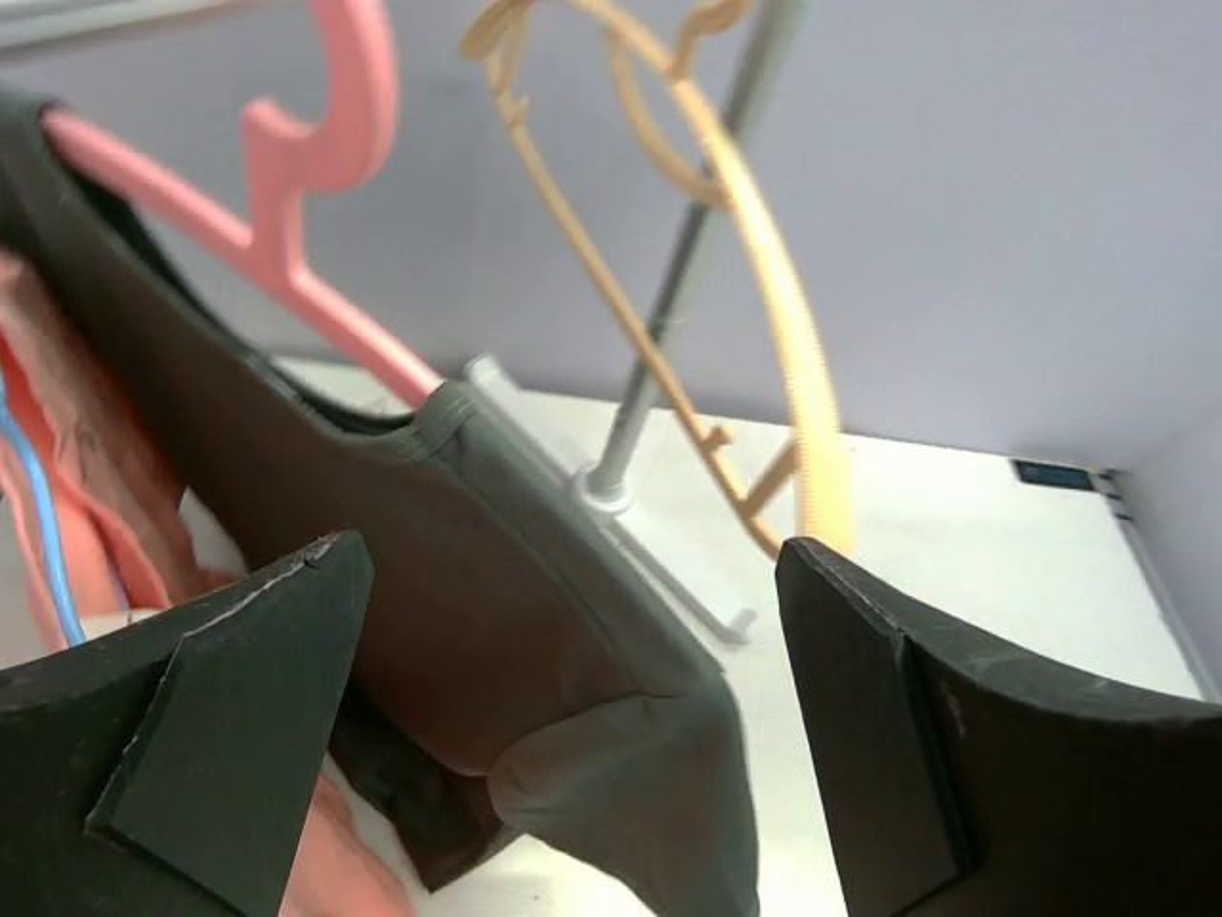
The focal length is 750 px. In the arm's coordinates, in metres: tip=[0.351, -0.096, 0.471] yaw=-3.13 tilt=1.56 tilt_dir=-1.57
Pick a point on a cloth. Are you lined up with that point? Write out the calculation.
Cloth: pixel (493, 553)
Where the gripper would land if it went straight down: (424, 903)
Error right in the image: about -0.007 m, ignoring height (the point only appears right of the landing spot because of the viewpoint)
Error up in the image: about 0.050 m
Image right, in the arm's axes = (cos(yaw), sin(yaw)) = (cos(-3.13), sin(-3.13)) = (-1.000, -0.012)
Image up, in the arm's axes = (-sin(yaw), cos(yaw)) = (0.012, -1.000)
Move = error right * image right + error up * image up = -0.007 * (-1.000, -0.012) + 0.050 * (0.012, -1.000) = (0.008, -0.050) m
Goal = tip + move = (0.351, -0.096) + (0.008, -0.050) = (0.359, -0.146) m
Distance to move = sqrt(0.008^2 + (-0.050)^2) = 0.051 m
Lined up (within 0.02 m)? 0.051 >= 0.02, so no
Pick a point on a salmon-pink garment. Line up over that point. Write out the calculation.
Salmon-pink garment: pixel (117, 491)
Where the gripper would land if it went straight down: (424, 903)
Error right in the image: about -0.157 m
Error up in the image: about 0.100 m
Image right, in the arm's axes = (cos(yaw), sin(yaw)) = (cos(-3.13), sin(-3.13)) = (-1.000, -0.012)
Image up, in the arm's axes = (-sin(yaw), cos(yaw)) = (0.012, -1.000)
Move = error right * image right + error up * image up = -0.157 * (-1.000, -0.012) + 0.100 * (0.012, -1.000) = (0.158, -0.098) m
Goal = tip + move = (0.351, -0.096) + (0.158, -0.098) = (0.509, -0.194) m
Distance to move = sqrt(0.158^2 + (-0.098)^2) = 0.186 m
Already lined up (within 0.02 m)? 0.186 >= 0.02, so no
